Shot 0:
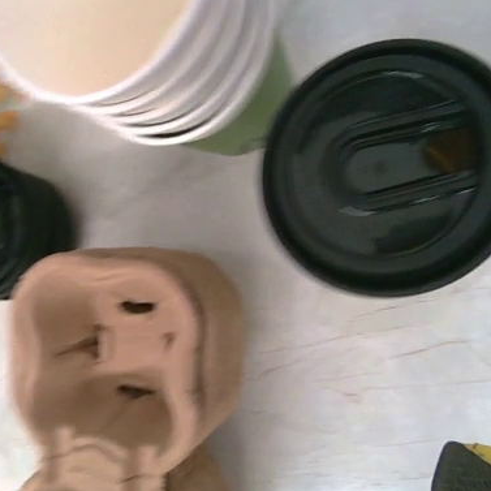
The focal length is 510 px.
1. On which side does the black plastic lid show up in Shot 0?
right
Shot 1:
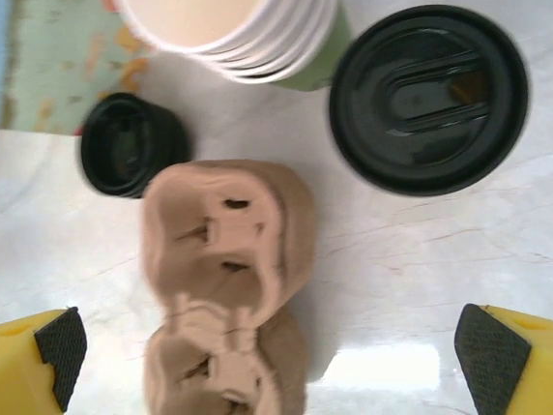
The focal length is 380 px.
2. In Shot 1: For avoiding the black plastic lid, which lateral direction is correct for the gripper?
left
